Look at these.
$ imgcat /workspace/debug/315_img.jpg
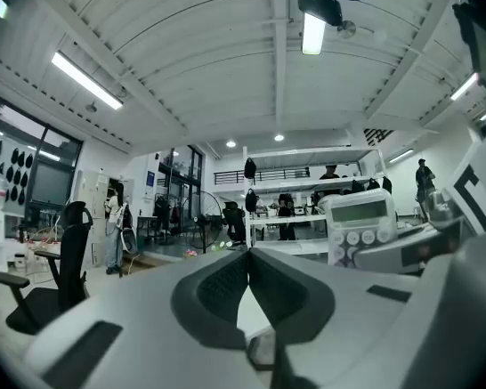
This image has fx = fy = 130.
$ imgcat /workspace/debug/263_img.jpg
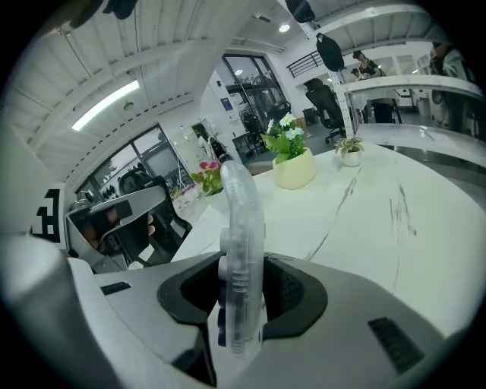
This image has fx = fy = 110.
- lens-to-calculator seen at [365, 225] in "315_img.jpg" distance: 13 cm.
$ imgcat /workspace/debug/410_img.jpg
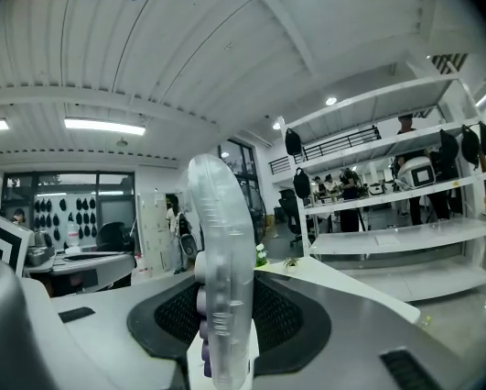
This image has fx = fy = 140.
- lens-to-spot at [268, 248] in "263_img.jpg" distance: 18 cm.
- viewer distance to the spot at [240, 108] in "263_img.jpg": 364 cm.
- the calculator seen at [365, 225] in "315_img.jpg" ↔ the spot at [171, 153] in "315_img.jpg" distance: 615 cm.
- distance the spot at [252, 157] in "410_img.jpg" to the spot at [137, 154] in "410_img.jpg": 553 cm.
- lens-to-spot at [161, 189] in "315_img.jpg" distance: 449 cm.
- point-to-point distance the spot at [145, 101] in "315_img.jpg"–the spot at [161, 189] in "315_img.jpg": 358 cm.
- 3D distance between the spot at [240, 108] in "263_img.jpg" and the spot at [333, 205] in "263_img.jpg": 477 cm.
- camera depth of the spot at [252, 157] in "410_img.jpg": 733 cm.
